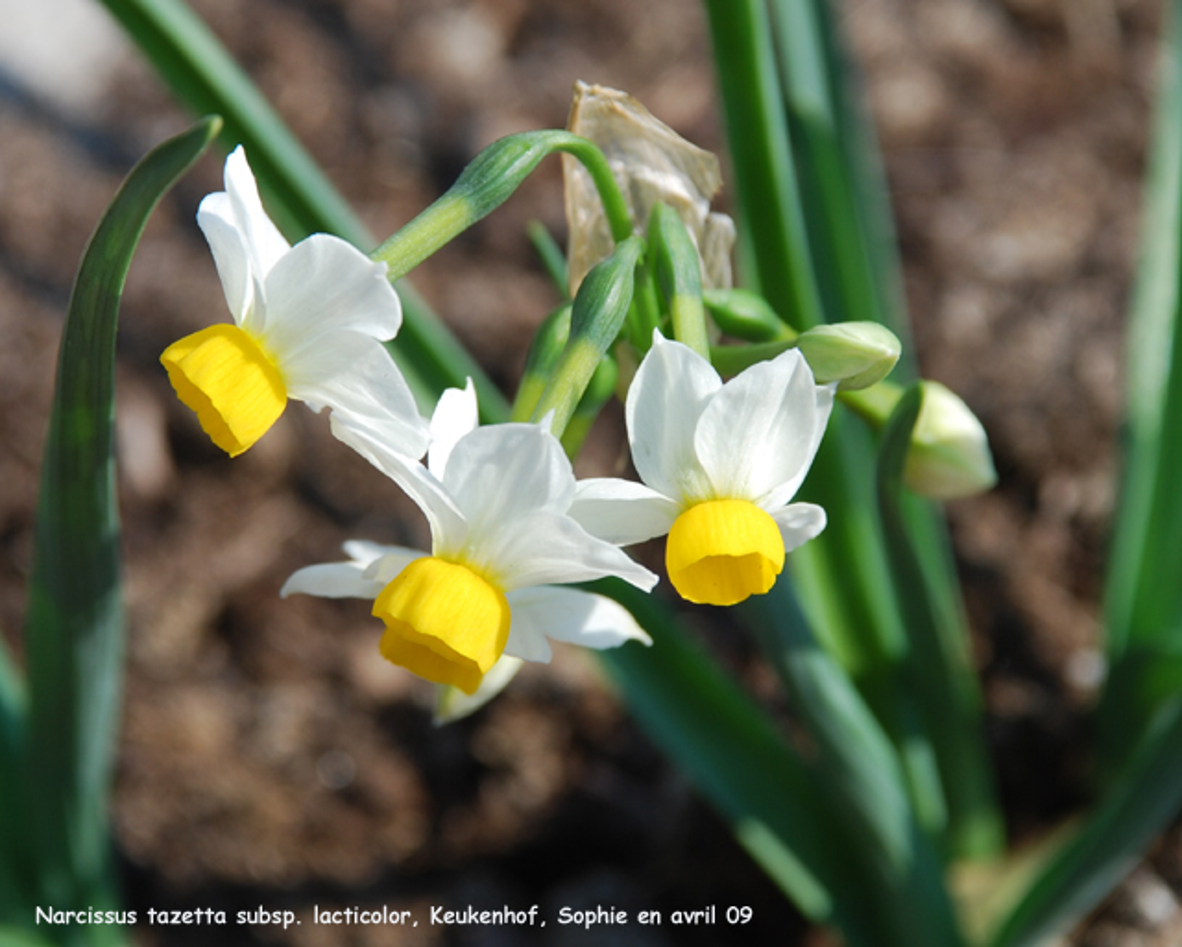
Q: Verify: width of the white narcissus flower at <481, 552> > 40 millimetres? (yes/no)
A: no
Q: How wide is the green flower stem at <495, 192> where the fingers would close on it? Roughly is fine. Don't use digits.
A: four millimetres
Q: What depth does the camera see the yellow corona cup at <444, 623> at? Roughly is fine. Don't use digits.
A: one hundred three millimetres
